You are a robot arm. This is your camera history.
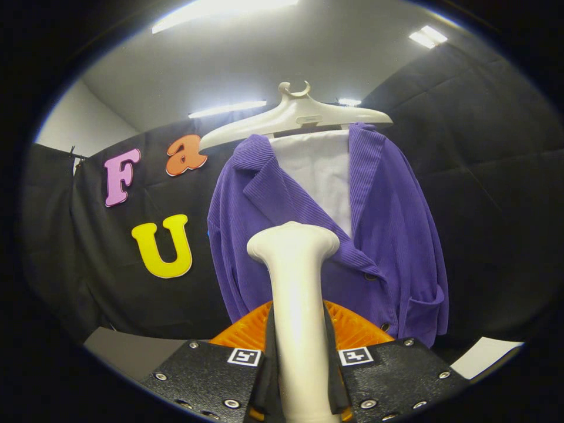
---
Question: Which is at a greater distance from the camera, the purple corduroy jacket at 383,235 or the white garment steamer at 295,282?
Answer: the purple corduroy jacket

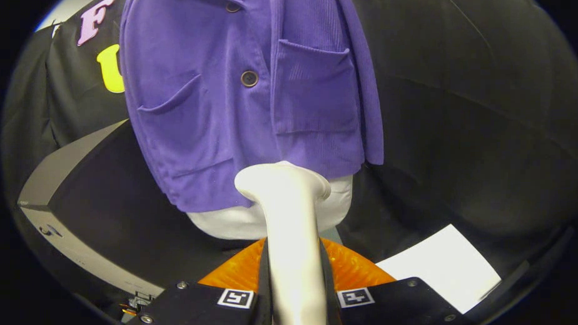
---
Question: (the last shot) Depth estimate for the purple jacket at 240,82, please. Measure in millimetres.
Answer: 245 millimeters

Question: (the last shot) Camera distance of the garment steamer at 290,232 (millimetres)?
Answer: 125 millimeters

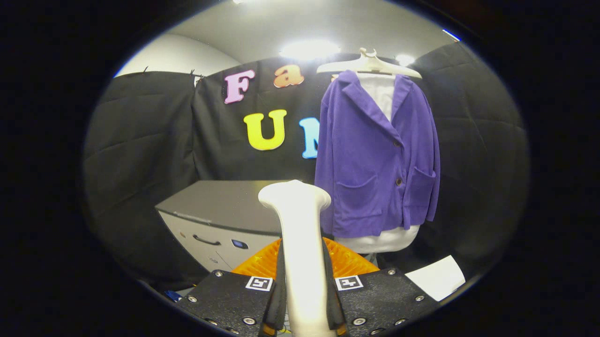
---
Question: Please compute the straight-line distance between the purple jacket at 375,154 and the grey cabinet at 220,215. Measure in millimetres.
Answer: 473 millimeters

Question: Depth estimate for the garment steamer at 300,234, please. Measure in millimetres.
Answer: 120 millimeters

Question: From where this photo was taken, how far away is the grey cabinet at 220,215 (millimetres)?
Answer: 358 millimeters

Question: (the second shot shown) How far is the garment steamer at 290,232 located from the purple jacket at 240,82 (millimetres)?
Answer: 219 millimeters

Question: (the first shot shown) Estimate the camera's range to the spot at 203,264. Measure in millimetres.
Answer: 785 millimeters

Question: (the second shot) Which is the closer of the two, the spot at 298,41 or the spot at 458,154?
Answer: the spot at 298,41

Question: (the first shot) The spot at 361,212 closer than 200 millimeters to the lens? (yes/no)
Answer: no

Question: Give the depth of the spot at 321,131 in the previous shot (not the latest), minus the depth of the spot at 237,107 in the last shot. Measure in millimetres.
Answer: -655 millimeters

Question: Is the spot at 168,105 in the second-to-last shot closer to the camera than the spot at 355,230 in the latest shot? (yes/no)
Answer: yes

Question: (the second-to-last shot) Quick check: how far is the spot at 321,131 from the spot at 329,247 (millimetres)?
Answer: 210 millimeters

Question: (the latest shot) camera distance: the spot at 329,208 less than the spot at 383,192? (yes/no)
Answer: no

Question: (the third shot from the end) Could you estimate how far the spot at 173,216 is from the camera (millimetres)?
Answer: 800 millimeters

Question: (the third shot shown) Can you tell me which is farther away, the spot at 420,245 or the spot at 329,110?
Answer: the spot at 420,245

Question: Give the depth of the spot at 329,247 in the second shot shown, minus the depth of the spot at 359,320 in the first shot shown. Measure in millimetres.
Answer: 32 millimeters

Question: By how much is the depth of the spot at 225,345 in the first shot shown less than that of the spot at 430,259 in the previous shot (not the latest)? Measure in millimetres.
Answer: 288 millimeters

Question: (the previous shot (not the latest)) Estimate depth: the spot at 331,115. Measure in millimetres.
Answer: 286 millimeters

